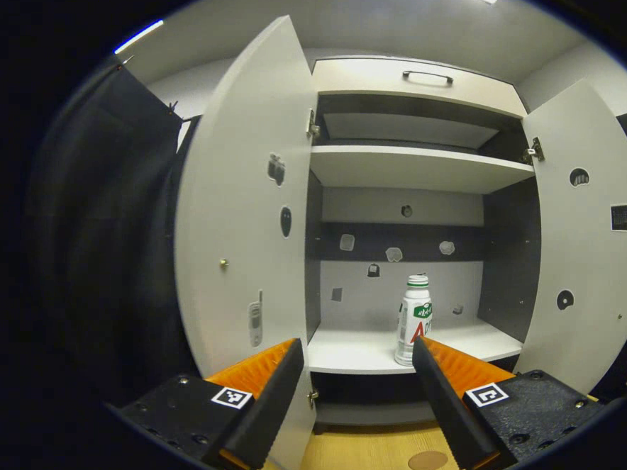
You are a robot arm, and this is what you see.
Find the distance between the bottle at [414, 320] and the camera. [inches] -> 13.0 in
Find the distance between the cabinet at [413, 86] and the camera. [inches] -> 13.9 in
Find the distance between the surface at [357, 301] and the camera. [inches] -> 23.9 in
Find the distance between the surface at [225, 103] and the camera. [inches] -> 5.4 in
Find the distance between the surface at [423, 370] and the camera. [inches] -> 4.0 in
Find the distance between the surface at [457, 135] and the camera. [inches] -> 19.1 in
